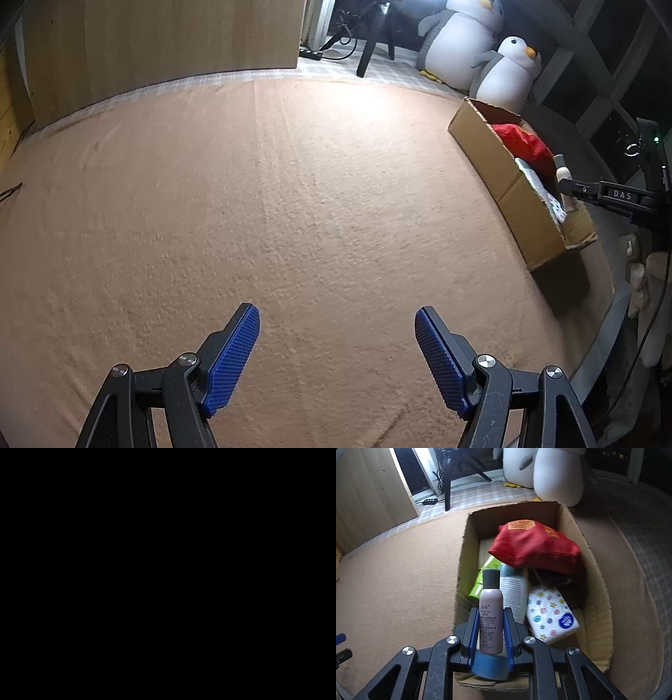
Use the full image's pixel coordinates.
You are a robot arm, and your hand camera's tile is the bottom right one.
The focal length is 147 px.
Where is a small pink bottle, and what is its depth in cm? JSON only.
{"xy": [490, 618], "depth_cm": 10.8}
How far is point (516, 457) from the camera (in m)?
0.288
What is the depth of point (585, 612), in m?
0.167
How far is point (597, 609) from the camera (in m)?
0.141
